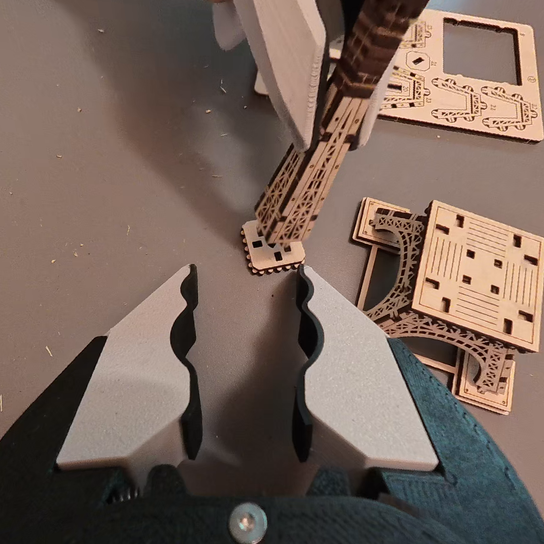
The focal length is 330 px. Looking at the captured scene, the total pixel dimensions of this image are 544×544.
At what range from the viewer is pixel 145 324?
9.3cm

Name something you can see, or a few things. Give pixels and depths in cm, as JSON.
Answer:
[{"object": "spire", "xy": [296, 199], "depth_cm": 12.1}, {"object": "grey table", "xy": [482, 55], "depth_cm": 22.6}]

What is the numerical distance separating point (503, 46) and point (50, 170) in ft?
0.926

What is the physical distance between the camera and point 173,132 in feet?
0.593

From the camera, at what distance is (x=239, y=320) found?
14.9cm

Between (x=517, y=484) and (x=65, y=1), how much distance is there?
0.996 feet

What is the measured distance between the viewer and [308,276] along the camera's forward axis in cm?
12.3

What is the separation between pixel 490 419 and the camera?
5.76 inches

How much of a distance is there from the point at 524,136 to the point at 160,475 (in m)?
0.246

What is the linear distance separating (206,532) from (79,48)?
248mm

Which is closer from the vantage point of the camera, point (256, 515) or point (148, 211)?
point (256, 515)

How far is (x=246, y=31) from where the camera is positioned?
99mm

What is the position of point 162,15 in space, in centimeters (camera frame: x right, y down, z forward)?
(-6.9, -15.6, 21.0)

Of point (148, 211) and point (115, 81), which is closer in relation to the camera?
point (148, 211)

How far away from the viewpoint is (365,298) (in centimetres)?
15.9

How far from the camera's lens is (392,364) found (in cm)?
8.4

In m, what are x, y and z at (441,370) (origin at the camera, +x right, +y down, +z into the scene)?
(0.075, 0.045, 0.149)

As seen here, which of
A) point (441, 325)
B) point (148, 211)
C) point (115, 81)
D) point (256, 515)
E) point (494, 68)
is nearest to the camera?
point (256, 515)
